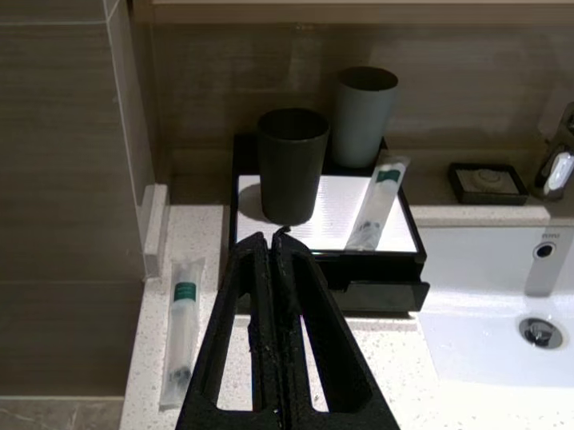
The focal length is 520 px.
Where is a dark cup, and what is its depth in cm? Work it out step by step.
Pixel: (291, 127)
Edges: (293, 108), (293, 224)
Size in pixels = 224 - 108 = 116 px
Actual size ≈ 12.6 cm
Depth = focal length * actual size / size in pixels = 520 * 12.6 / 116 = 56.5 cm
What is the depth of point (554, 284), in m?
0.774
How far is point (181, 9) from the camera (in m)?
0.503
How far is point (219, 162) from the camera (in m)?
0.781
